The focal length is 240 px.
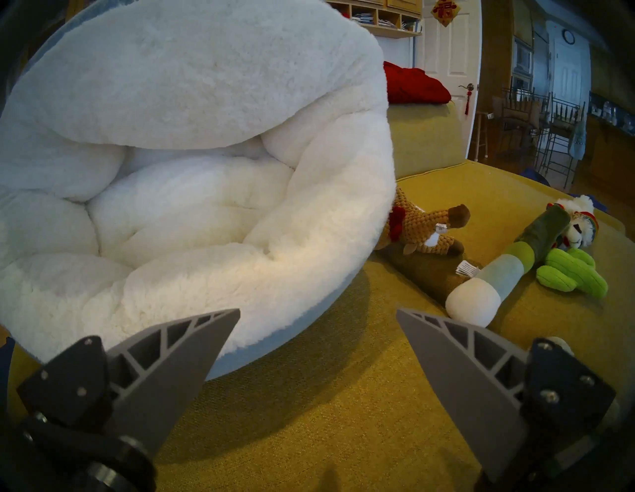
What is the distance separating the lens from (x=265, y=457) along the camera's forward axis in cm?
16.1

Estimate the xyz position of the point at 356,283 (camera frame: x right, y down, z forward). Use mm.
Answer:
(52, 49, 313)

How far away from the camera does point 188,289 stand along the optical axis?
0.161 m

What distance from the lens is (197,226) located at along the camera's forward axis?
292mm

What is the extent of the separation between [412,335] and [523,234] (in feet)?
1.099

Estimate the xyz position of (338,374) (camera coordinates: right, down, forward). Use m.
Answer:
(0.020, 0.118, 0.215)

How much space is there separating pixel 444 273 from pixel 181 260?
33.0cm

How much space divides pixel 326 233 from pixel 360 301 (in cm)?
12.2

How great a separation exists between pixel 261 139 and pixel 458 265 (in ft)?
1.172

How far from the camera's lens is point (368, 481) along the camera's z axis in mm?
143

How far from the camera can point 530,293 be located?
0.278 meters

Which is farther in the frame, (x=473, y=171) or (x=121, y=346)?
(x=473, y=171)

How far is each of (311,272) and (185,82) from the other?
195 mm

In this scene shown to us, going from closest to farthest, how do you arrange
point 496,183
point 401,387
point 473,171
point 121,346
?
1. point 121,346
2. point 401,387
3. point 496,183
4. point 473,171

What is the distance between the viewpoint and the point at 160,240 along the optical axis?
0.930 feet

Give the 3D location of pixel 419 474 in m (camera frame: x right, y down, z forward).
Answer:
(0.074, 0.165, 0.141)

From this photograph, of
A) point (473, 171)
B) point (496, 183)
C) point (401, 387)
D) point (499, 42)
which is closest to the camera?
point (401, 387)

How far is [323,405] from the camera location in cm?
19.3

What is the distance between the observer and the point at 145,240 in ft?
0.941

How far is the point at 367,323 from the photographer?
10.26 inches

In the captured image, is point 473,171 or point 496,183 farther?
point 473,171

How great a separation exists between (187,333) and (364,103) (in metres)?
0.316

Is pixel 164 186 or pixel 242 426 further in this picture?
pixel 164 186
